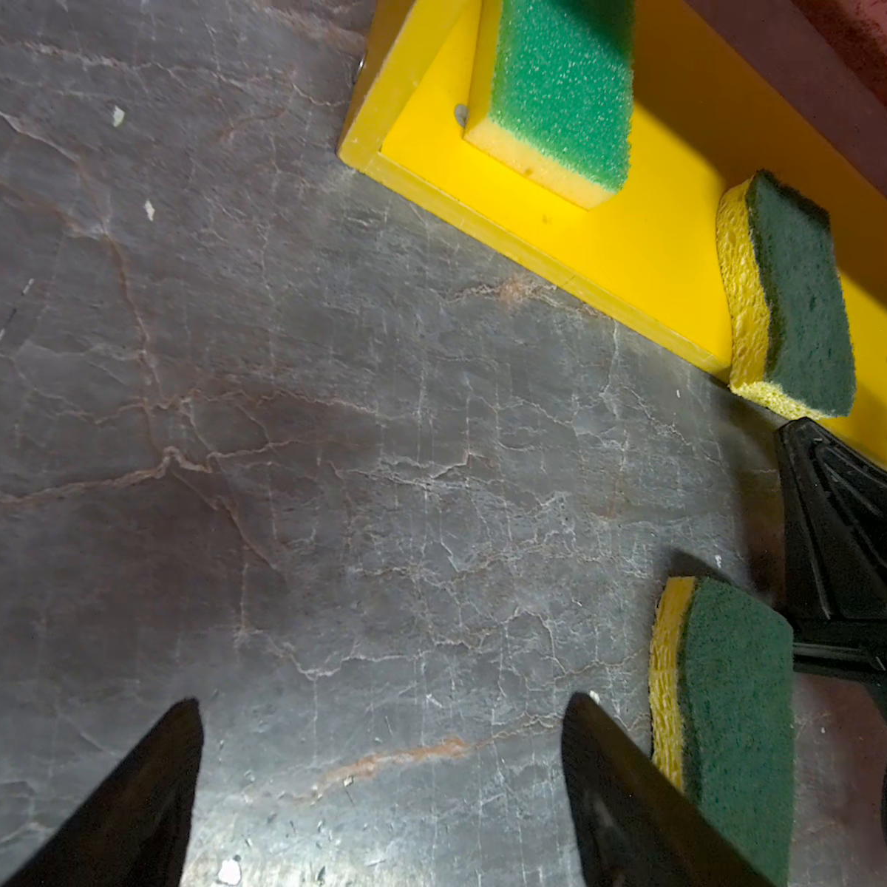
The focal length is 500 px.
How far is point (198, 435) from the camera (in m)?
0.15
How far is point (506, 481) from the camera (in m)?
0.20
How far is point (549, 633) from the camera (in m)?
0.20
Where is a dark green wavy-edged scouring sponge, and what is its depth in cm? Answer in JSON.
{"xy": [720, 657], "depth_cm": 20.5}
